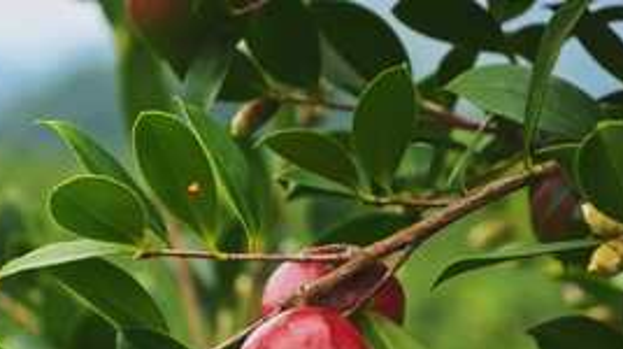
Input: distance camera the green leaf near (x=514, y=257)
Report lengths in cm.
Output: 73.7 centimetres.
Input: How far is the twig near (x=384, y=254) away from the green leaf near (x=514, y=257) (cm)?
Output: About 3.6 centimetres, straight-line.
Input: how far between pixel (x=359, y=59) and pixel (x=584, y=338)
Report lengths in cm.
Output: Straight line: 12.5 centimetres.
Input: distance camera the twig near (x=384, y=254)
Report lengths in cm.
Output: Maybe 73.5 centimetres.
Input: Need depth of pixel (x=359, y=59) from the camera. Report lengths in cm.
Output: Roughly 92.6 centimetres from the viewpoint.
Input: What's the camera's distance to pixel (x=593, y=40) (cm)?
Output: Close to 87.8 centimetres.
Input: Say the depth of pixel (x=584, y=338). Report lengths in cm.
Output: It's about 90.7 centimetres away.
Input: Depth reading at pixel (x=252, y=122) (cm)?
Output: It's 93.0 centimetres away.
